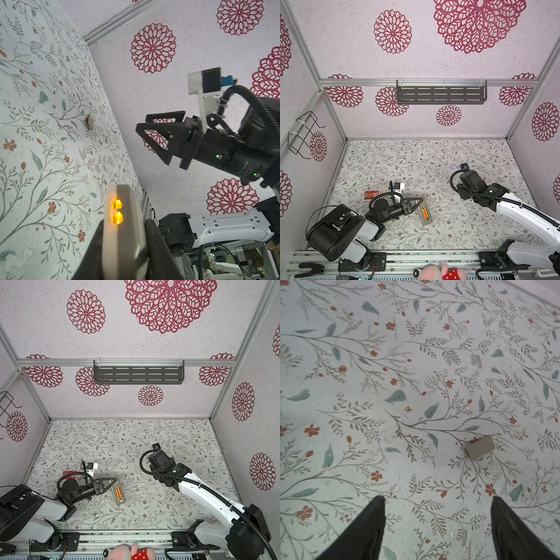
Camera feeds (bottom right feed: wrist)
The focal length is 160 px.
For alignment with the small tan block at (479, 447), the direction of travel is right.
Along the gripper's pointing direction, the small tan block at (479, 447) lies ahead of the fingertips by 15.1 cm.
